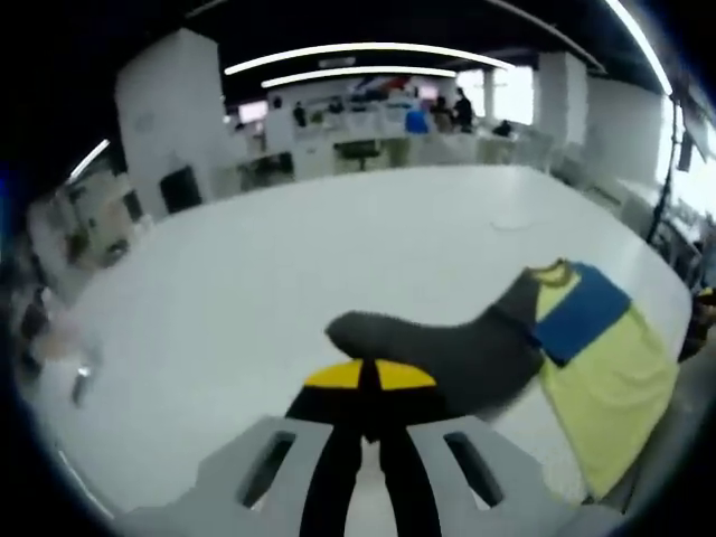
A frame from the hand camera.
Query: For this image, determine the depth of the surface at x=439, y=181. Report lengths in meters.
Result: The surface at x=439, y=181 is at a depth of 0.833 m.
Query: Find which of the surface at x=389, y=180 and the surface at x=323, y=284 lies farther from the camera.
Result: Comparing how far the surface at x=389, y=180 and the surface at x=323, y=284 are from the camera, the farther is the surface at x=389, y=180.
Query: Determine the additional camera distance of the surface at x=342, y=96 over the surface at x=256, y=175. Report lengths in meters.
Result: Relative to the surface at x=256, y=175, the surface at x=342, y=96 is further back by 2.410 m.
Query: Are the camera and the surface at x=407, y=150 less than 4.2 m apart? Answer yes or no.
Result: yes
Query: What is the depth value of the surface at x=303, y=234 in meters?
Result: As far as I can tell, the surface at x=303, y=234 is 0.580 m from the camera.
